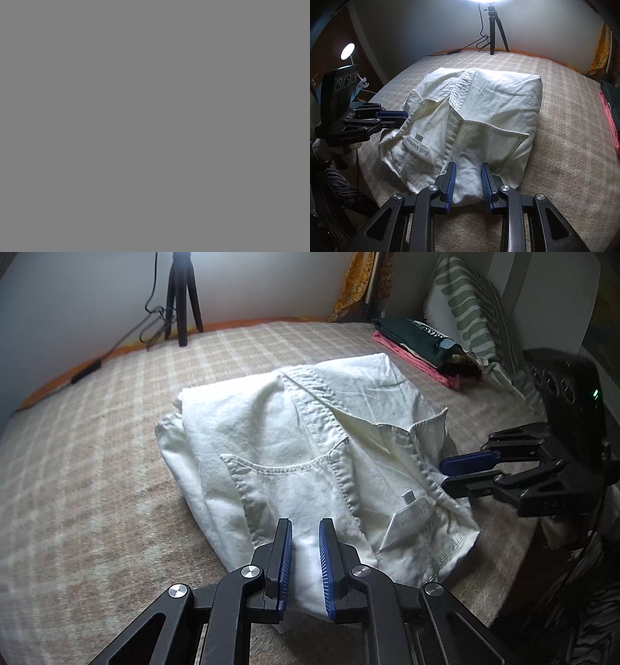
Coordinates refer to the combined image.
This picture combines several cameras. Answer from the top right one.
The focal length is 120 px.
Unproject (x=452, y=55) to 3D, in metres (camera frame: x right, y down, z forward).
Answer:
(-0.067, -0.340, 0.445)

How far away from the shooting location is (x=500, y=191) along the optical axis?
0.074 meters

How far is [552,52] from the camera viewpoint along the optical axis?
291 millimetres

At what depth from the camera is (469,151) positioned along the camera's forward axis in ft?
0.407

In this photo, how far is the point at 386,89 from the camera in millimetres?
414

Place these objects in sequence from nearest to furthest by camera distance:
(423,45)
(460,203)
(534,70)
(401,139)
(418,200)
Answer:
(418,200), (460,203), (401,139), (534,70), (423,45)

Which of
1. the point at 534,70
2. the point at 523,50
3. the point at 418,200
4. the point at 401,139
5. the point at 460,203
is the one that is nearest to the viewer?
the point at 418,200

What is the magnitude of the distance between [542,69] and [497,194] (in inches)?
14.16

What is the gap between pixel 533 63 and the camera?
289 millimetres

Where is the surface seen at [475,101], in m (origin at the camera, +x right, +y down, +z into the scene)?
(0.010, -0.041, 0.148)

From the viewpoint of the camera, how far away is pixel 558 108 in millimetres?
173

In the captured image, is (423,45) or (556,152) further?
(423,45)

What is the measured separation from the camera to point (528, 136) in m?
0.110

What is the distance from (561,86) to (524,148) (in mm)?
241

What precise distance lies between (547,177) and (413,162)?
0.170 metres

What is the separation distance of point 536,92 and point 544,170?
0.097m

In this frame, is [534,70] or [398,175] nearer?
[398,175]

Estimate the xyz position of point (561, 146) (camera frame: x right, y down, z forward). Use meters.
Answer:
(0.137, 0.019, 0.135)

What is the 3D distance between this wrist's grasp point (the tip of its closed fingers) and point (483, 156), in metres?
0.022

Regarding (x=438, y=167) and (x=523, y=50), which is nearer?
(x=438, y=167)

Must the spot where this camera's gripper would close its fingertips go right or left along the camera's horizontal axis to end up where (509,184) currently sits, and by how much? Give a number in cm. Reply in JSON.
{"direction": "right", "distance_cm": 4.2}

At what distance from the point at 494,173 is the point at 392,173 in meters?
0.155

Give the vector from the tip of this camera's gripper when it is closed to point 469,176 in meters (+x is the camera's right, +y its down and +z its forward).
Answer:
(0.001, 0.006, -0.017)

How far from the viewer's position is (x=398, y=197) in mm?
62

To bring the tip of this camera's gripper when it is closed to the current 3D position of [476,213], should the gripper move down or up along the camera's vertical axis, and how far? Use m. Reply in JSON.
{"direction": "down", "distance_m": 0.053}

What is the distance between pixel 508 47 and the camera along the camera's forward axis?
36.2cm

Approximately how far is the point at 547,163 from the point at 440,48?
738 mm
